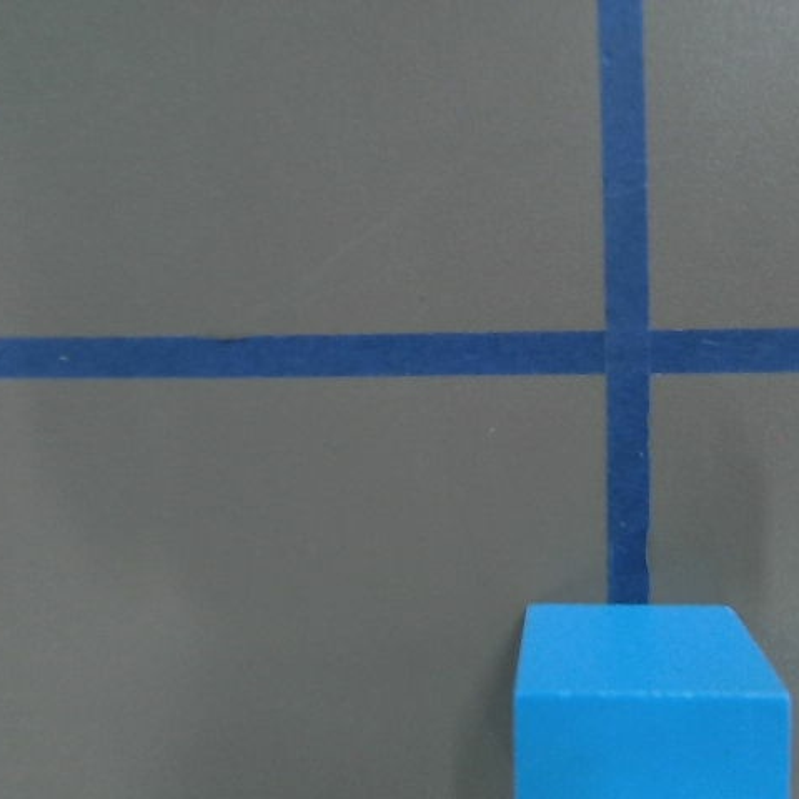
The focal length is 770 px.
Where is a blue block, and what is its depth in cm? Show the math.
Position in the image: (645, 699)
Opposite edges: (515, 701), (789, 701)
Apparent size = 789 − 515 = 274 px
Real size ≈ 4.6 cm
Distance = focal length × real size ÷ apparent size = 770 × 4.6 ÷ 274 = 12.9 cm
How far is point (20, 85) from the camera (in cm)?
18.5
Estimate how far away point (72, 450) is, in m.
0.191
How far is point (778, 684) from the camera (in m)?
0.132
